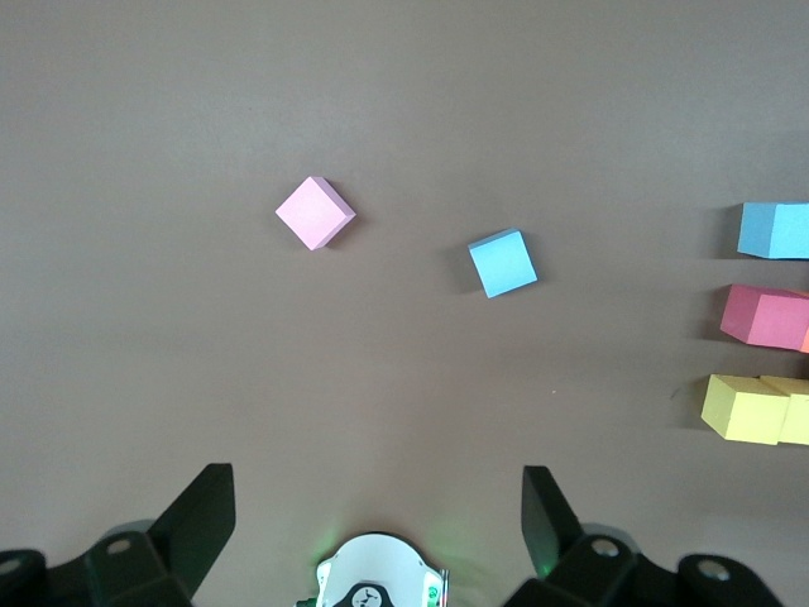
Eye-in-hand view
**Question:** Estimate how far the blue block at (501, 258) sits to the left or right of the gripper tips.
**Answer:** 11.5 cm to the right

**Question:** Where's the pink block at (316, 214) relative to the claw, left or right?
**Answer:** left

**Question:** How far is the blue block at (501, 258) in front of your fingers, counting only the direction they point?
**Answer:** 40.2 cm

